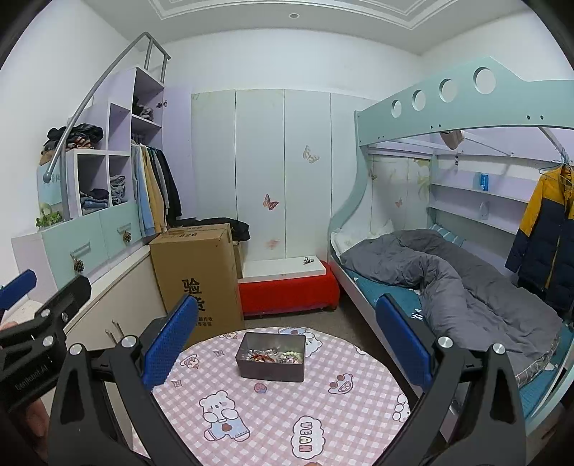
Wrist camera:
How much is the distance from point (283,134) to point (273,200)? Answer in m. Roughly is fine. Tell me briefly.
About 0.5 m.
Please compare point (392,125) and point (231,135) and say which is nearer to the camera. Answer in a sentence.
Point (392,125) is nearer the lens.
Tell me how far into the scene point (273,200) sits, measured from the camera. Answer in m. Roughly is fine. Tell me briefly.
Depth: 1.8 m.
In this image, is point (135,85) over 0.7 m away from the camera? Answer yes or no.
yes
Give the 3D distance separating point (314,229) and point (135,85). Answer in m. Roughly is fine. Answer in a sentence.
That's roughly 1.9 m.
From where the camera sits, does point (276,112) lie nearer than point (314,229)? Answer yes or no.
yes
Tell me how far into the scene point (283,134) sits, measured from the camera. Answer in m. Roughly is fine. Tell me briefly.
1.6 m, roughly.
